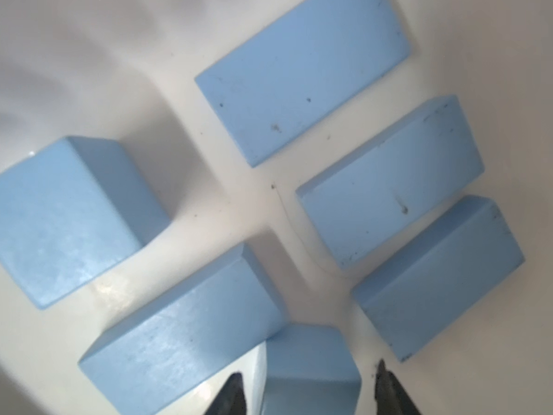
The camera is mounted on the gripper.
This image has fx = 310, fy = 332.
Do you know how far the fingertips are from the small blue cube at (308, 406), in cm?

Around 0.7 centimetres to the small blue cube at (308, 406).

